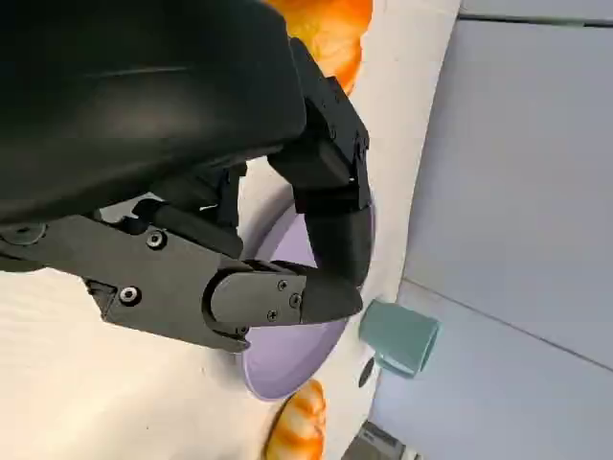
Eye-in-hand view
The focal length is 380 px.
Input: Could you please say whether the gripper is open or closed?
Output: The gripper appears to be closed, with its fingertips together.
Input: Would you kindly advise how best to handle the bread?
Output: Grip gently, avoid squashing it
Input: I'd like the distance from the camera to the mug @ 397,334. Measure in inches. Use a full sentence.
Output: From the lens, the mug @ 397,334 is about 19.2 in away.
Input: Point 374,111 or point 527,416: which one is nearer the camera? Use a full sentence.
Output: Comparing point 374,111 with point 527,416, the nearer to the camera is point 374,111.
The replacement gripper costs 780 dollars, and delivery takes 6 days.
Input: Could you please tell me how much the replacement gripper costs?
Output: The replacement gripper costs 780 dollars.
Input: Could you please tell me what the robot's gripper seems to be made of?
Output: Dark plastic and metal
